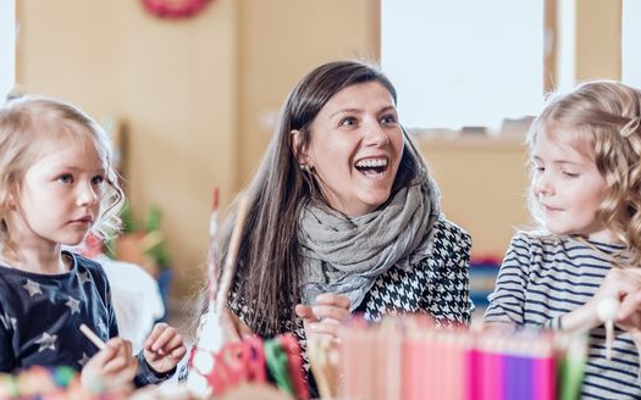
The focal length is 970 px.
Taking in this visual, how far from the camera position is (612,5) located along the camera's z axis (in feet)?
19.4

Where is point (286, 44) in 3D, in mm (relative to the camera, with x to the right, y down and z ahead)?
(-216, -982, 6122)

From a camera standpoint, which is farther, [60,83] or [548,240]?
[60,83]

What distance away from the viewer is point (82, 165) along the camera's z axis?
1545mm

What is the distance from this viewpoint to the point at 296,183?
192cm

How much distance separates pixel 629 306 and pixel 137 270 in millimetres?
2551

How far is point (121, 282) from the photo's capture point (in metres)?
3.26

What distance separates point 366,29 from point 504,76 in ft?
3.04

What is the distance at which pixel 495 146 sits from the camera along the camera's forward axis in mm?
6025

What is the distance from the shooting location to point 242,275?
186 cm

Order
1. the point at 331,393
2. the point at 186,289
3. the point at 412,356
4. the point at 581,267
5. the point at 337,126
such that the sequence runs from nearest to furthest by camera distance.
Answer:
1. the point at 412,356
2. the point at 331,393
3. the point at 581,267
4. the point at 337,126
5. the point at 186,289

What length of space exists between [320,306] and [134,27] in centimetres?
503

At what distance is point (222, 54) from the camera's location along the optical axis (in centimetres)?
598

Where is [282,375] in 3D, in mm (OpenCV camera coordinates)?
(-39, 182, 1006)

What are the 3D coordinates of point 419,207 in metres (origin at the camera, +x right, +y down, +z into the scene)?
(0.19, 0.02, 1.90)

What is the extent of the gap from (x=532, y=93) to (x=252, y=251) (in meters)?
4.62

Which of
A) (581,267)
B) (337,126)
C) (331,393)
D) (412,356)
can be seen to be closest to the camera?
(412,356)

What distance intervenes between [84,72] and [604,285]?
5.33 meters

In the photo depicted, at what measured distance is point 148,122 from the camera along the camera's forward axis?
603cm

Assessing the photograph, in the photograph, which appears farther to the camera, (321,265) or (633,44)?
(633,44)

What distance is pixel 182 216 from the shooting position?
6.00 metres

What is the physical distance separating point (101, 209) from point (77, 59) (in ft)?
15.2
